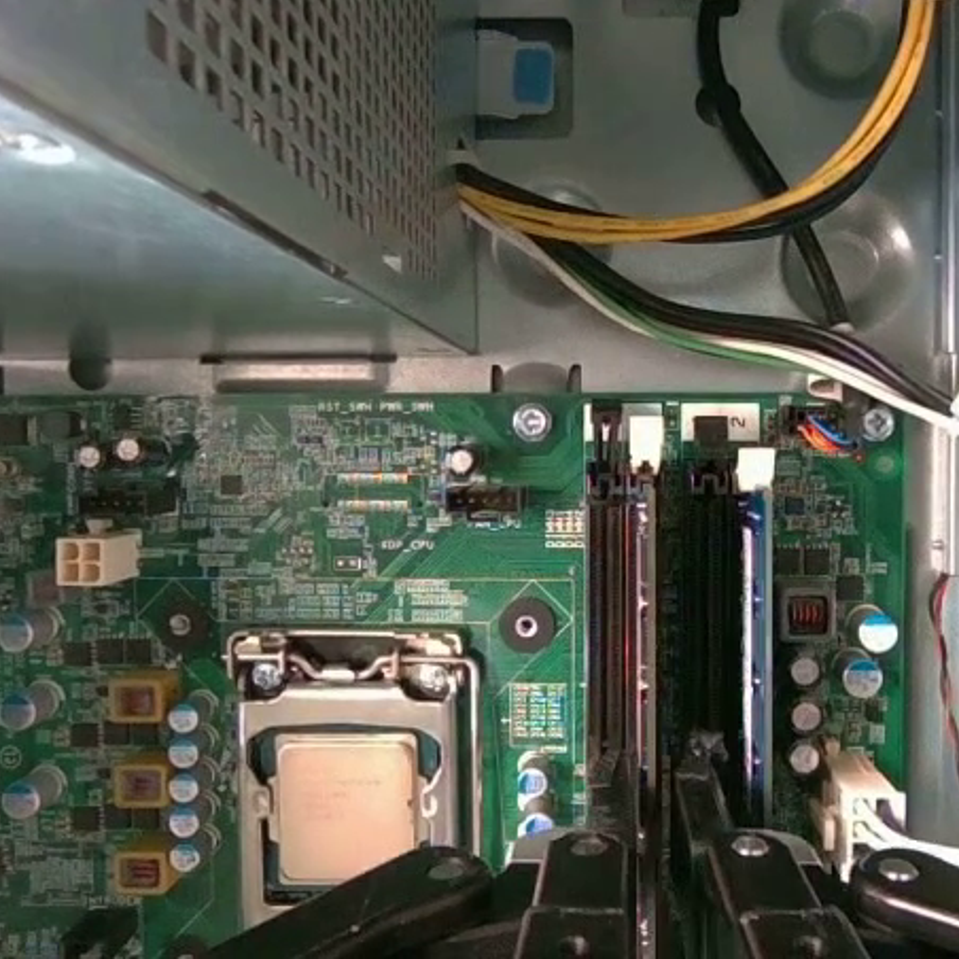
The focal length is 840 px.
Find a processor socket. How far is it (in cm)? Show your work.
Position in the image: (342, 779)
Opposite edges: (238, 780), (480, 765)
Size in pixels = √((480 - 238)² + (780 - 765)²) = 242 px
True size ≈ 5.1 cm
Distance = focal length × true size / size in pixels = 840 × 5.1 / 242 = 17.7 cm
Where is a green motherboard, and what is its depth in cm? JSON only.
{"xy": [351, 474], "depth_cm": 18.0}
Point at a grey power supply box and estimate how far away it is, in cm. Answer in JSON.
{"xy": [181, 132], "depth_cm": 6.0}
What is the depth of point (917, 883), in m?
0.09
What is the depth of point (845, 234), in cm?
18.7
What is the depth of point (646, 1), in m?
0.19
